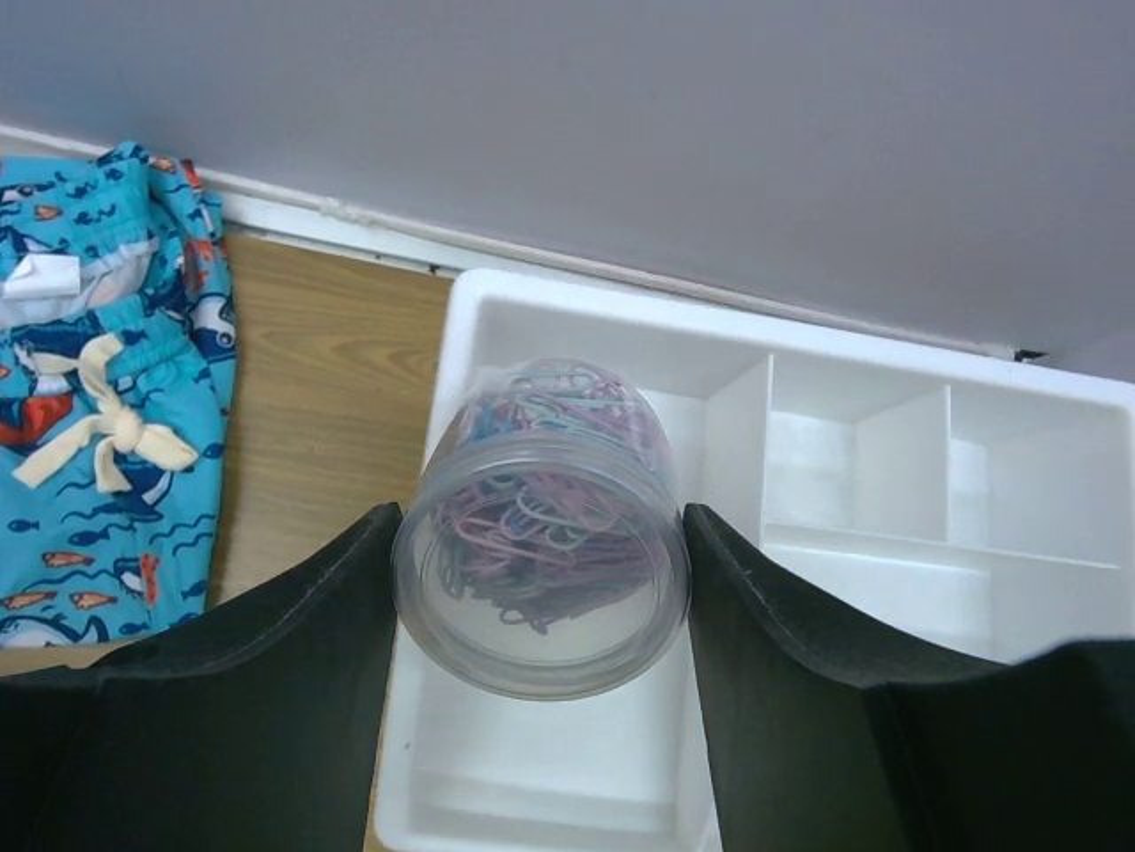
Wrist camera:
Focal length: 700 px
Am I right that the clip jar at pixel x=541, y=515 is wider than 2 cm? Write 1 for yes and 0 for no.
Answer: 1
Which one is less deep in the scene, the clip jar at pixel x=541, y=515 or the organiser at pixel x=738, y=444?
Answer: the clip jar
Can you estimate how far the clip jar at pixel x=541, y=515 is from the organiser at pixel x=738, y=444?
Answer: 11.3 cm
